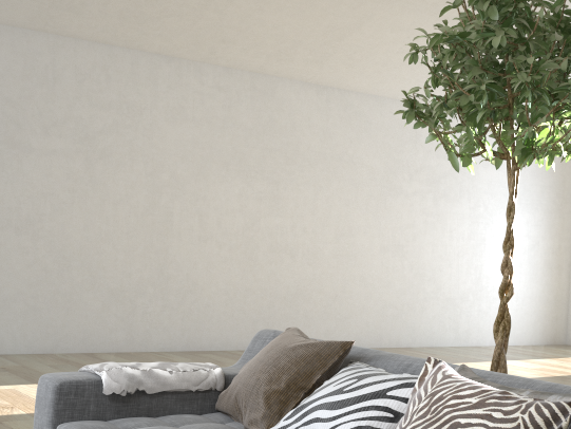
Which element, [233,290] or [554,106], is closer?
[554,106]

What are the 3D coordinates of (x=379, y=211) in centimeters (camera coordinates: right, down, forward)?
(103, -3, 1032)

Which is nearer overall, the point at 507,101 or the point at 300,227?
the point at 507,101

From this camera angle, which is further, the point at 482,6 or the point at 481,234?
the point at 481,234

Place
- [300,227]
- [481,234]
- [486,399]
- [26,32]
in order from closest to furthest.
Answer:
[486,399], [26,32], [300,227], [481,234]

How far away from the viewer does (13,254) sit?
839 cm

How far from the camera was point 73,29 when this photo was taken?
8.55 meters

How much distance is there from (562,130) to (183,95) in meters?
6.50

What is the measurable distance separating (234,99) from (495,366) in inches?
261

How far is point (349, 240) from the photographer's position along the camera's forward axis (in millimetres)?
10128

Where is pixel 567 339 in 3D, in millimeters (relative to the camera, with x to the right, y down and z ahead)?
(3667, 1628, 11830)

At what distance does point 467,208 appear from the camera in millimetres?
10972

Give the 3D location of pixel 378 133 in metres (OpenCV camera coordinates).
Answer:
(1.02, -0.89, 10.33)

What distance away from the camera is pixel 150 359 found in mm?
8363

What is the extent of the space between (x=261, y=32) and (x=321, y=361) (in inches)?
247

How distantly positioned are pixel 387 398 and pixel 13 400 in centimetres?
393

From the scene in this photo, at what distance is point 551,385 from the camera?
2.38 m

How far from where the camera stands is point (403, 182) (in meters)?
10.5

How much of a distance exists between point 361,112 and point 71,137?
10.3 feet

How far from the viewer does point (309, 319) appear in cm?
987

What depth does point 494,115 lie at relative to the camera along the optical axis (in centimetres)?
300

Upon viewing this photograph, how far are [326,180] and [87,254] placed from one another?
2636 mm

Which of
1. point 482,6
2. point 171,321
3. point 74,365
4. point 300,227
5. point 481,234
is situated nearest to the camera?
point 482,6
